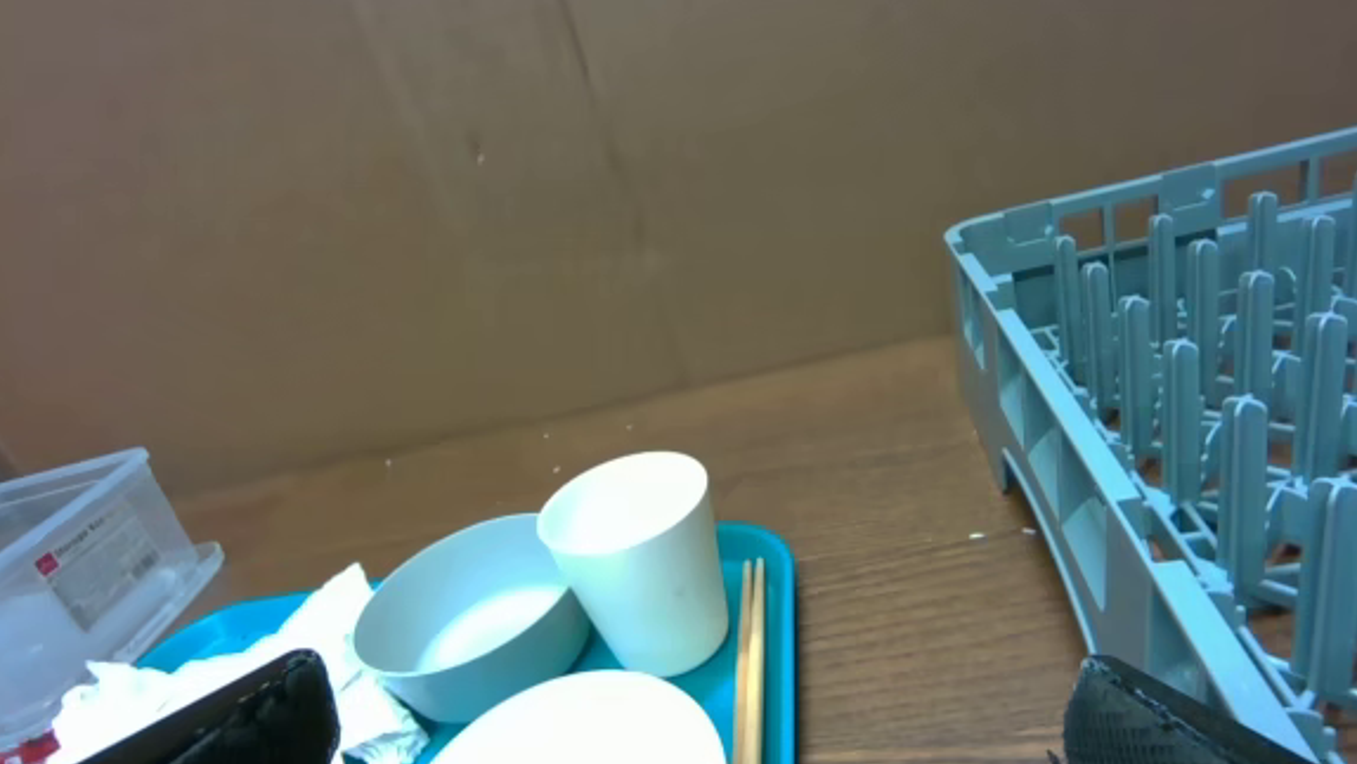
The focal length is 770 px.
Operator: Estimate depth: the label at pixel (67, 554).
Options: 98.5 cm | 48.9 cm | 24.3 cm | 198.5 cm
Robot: 48.9 cm
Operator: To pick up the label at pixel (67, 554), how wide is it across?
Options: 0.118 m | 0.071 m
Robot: 0.071 m
